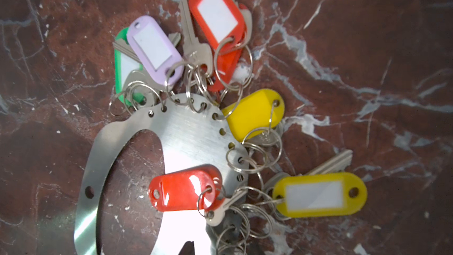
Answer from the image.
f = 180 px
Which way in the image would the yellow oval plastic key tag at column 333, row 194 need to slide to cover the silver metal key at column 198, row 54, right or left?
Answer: left
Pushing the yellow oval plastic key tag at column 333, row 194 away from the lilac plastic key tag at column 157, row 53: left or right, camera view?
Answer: right
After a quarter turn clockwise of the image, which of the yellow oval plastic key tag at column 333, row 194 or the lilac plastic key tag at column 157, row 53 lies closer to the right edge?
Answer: the lilac plastic key tag
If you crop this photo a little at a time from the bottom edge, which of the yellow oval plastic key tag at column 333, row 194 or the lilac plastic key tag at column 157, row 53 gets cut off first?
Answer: the yellow oval plastic key tag
